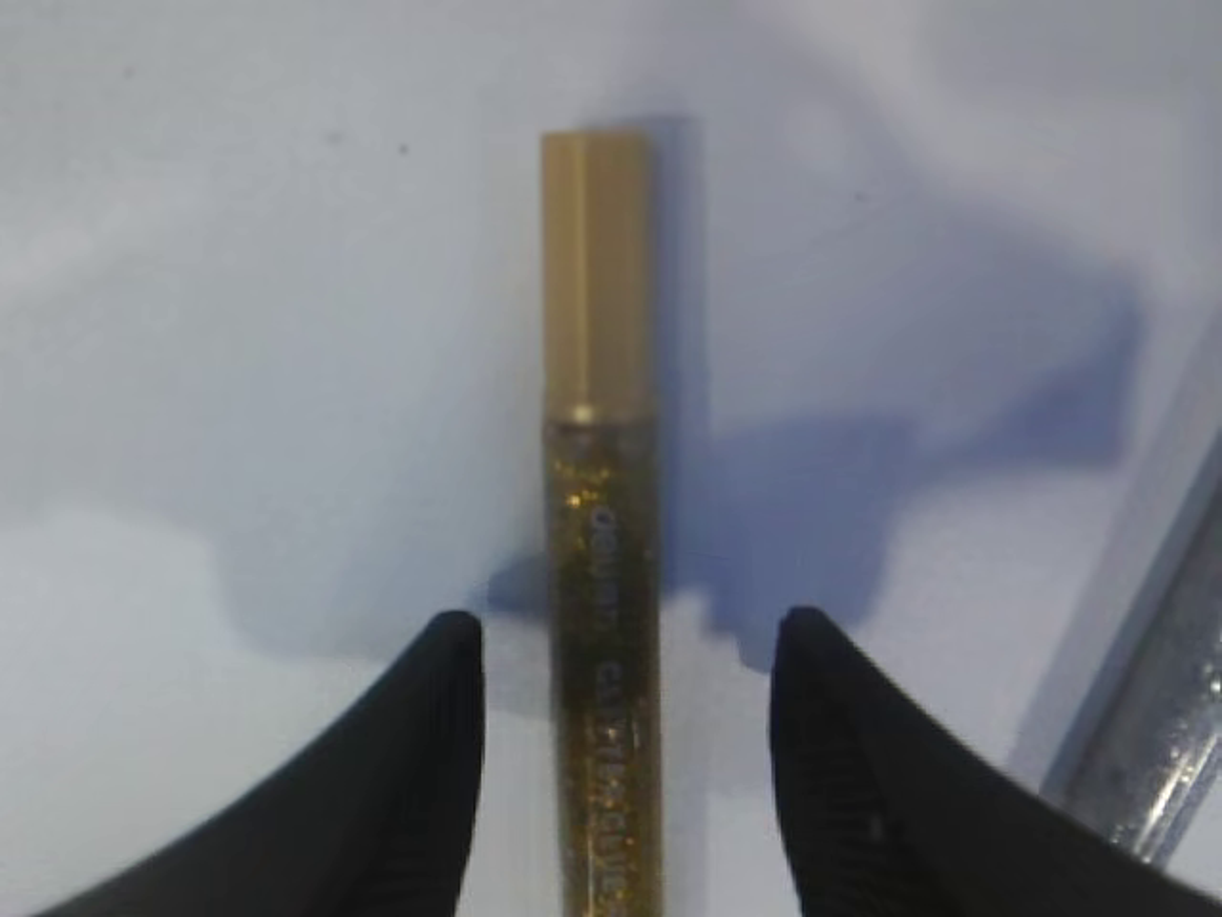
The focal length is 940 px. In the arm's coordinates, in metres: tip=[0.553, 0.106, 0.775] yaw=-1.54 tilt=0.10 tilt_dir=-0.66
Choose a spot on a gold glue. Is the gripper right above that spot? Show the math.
Gold glue: pixel (598, 574)
Where the gripper would land: (629, 673)
Gap right in the image: about -0.004 m
Gap up in the image: about 0.014 m
Image right, in the arm's axes = (cos(yaw), sin(yaw)) = (cos(-1.54), sin(-1.54)) = (0.031, -1.000)
Image up, in the arm's axes = (-sin(yaw), cos(yaw)) = (1.000, 0.031)
Move = gap right * image right + gap up * image up = -0.004 * (0.031, -1.000) + 0.014 * (1.000, 0.031) = (0.014, 0.004) m
Target = tip + move = (0.553, 0.106) + (0.014, 0.004) = (0.567, 0.110) m
Length of the move = sqrt(0.014^2 + 0.004^2) = 0.015 m
Lined up (within 0.02 m)? 0.015 < 0.02, so yes
